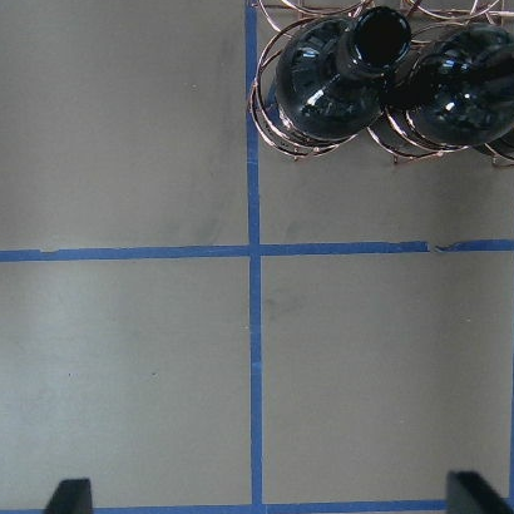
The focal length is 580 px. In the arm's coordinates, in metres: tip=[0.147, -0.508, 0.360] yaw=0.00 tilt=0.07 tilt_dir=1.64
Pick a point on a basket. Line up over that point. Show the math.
Basket: pixel (277, 112)
Going straight down, the gripper lands at: (239, 328)
Gap right in the image ≈ 0.025 m
Gap up in the image ≈ 0.160 m
Image right, in the arm's axes = (cos(yaw), sin(yaw)) = (cos(0.00), sin(0.00)) = (1.000, 0.000)
Image up, in the arm's axes = (-sin(yaw), cos(yaw)) = (0.000, 1.000)
Move = gap right × image right + gap up × image up = 0.025 × (1.000, 0.000) + 0.160 × (0.000, 1.000) = (0.025, 0.160) m
New position = tip + move = (0.147, -0.508) + (0.025, 0.160) = (0.172, -0.348) m
Distance to move = √(0.025² + 0.160²) = 0.162 m
Lined up before moving (within 0.02 m)? 0.162 ≥ 0.02, so no
